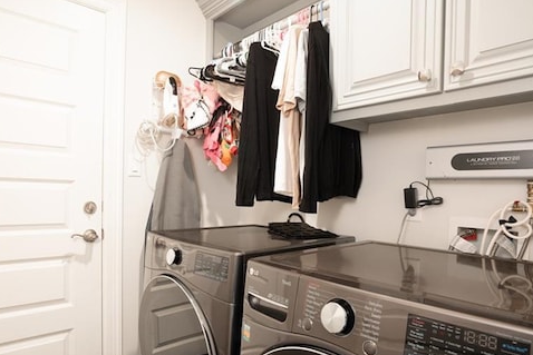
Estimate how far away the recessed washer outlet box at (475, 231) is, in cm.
116.2
